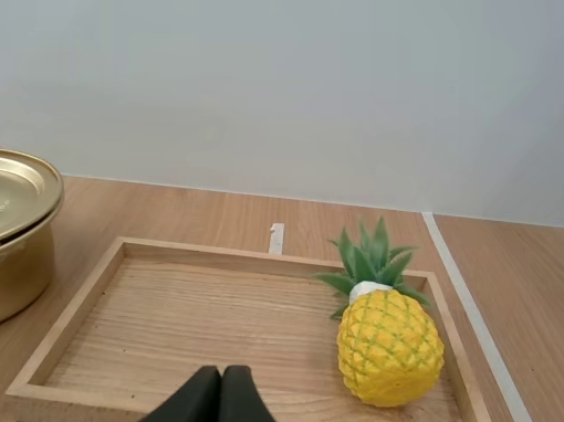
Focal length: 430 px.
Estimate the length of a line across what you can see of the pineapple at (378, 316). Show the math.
Actual size ~ 10.2 cm
Endpoints: (355, 245), (406, 403)
Apparent size = sqrt((406 - 355)**2 + (403 - 245)**2) = 166 px
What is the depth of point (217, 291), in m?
0.328
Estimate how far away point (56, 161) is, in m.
0.477
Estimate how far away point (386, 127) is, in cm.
42.9
